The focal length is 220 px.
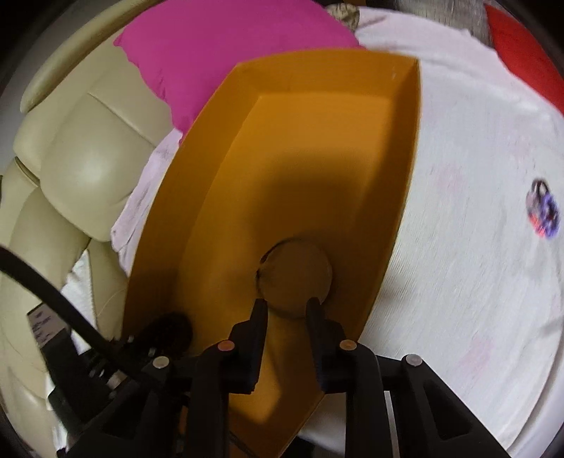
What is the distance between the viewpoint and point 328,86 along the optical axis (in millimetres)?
193

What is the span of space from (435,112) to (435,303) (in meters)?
0.222

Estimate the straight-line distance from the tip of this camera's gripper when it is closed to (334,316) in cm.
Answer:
4.6

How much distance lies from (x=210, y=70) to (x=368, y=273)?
31.2 centimetres

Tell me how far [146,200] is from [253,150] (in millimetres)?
201

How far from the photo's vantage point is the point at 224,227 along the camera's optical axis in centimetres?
22.0

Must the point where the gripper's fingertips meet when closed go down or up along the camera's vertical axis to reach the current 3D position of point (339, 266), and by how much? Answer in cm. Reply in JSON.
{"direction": "up", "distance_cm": 2.2}

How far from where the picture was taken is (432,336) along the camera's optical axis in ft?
0.384

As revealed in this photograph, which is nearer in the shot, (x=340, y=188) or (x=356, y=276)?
(x=356, y=276)

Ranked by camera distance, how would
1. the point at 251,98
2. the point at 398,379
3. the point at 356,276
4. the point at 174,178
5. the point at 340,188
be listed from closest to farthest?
the point at 398,379 < the point at 356,276 < the point at 340,188 < the point at 174,178 < the point at 251,98

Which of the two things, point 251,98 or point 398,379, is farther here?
point 251,98

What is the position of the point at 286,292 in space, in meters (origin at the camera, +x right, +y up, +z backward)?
(0.001, -0.035, -0.172)

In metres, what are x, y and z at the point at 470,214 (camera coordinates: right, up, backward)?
(0.156, 0.029, -0.131)

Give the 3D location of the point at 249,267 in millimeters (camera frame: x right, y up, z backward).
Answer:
(-33, -18, -197)

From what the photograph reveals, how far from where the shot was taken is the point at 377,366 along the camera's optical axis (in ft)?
0.203

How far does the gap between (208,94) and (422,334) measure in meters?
0.354

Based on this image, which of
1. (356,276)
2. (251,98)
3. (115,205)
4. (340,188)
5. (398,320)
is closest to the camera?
(398,320)

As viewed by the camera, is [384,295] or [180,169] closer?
[384,295]

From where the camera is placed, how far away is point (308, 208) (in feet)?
0.605

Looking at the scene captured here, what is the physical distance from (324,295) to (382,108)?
193 mm

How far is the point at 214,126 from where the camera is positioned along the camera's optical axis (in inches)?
8.48

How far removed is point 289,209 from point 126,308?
0.212 m

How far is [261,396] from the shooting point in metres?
0.163

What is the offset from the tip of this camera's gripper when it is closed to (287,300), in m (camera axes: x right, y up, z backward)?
(0.000, -0.005, -0.041)

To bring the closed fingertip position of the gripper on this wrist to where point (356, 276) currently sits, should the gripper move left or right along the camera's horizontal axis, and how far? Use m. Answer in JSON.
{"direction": "right", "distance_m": 0.052}

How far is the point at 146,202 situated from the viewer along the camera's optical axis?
28.9 centimetres

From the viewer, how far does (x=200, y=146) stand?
0.212 meters
